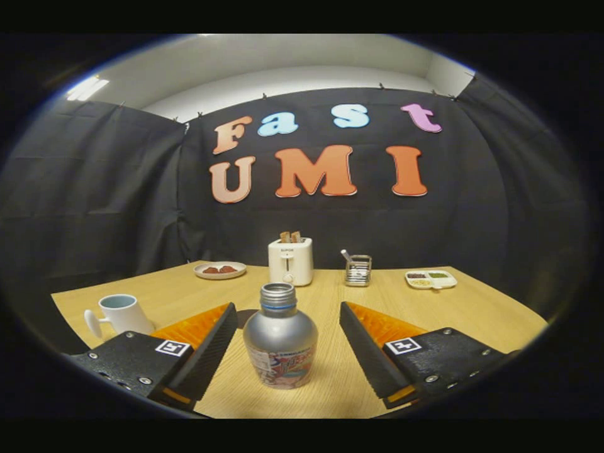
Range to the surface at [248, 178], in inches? 38.9 inches.
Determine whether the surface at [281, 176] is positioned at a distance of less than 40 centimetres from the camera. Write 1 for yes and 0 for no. 0
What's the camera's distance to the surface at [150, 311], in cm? 36.6 centimetres.
